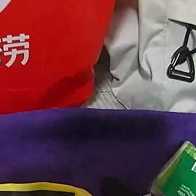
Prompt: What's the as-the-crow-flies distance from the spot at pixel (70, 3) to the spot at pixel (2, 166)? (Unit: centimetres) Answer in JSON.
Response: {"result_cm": 14.1}

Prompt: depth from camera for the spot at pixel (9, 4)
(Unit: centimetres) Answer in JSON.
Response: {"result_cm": 12.6}

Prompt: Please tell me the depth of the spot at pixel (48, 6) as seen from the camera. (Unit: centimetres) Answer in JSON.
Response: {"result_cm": 14.0}

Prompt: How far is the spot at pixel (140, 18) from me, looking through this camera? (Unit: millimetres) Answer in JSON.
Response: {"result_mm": 215}

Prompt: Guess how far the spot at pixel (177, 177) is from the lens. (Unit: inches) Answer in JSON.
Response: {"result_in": 6.5}

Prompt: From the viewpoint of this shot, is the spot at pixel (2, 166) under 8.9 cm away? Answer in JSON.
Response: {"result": false}

